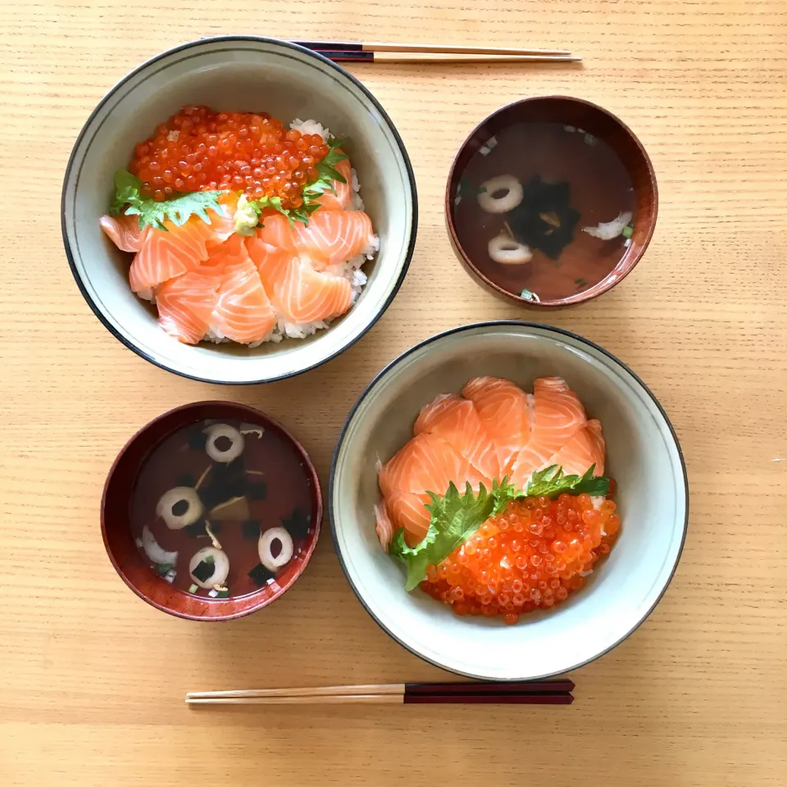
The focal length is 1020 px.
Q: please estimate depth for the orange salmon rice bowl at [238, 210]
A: It's 53.8 centimetres away.
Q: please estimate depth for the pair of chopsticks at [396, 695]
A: It's 58.5 centimetres away.
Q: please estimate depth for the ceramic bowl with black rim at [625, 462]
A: It's 56.0 centimetres away.
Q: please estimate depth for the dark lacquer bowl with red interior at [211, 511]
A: It's 59.0 centimetres away.
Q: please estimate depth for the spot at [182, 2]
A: It's 58.5 centimetres away.
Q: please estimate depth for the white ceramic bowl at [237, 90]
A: It's 56.5 centimetres away.
